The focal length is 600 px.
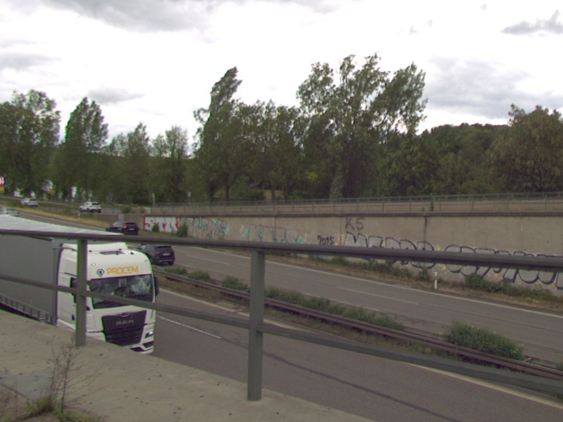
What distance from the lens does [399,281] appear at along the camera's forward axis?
40329 millimetres

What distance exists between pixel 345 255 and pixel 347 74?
2975 centimetres

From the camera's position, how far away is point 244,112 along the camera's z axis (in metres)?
66.1

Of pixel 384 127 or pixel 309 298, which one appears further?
pixel 384 127

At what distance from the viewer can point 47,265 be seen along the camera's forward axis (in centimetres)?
2326

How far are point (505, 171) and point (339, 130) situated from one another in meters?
25.1

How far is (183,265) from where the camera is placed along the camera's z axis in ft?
142

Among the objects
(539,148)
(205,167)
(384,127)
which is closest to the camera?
(539,148)

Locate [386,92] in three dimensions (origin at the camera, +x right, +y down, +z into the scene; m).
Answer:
(10.96, -12.05, 61.21)

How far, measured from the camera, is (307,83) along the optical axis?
67.8 m

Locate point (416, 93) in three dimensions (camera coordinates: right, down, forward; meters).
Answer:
(14.70, -12.44, 63.55)

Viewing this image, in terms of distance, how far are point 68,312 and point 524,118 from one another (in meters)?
35.7

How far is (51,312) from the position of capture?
22.7 meters

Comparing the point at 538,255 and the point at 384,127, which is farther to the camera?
the point at 384,127

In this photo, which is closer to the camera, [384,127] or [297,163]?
[384,127]

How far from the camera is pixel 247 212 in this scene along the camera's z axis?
66392mm

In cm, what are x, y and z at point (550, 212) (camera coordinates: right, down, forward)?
(1566, 10, 3340)

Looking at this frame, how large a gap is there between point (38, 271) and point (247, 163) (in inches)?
1695

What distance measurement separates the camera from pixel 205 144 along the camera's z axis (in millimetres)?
72048

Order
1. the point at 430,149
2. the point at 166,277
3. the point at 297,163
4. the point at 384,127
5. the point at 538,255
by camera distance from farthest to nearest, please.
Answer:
the point at 297,163
the point at 384,127
the point at 430,149
the point at 166,277
the point at 538,255

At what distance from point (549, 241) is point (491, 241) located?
3.84 m

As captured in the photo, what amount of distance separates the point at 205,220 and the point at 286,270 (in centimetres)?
1813

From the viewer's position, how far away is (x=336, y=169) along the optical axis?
70.9 m
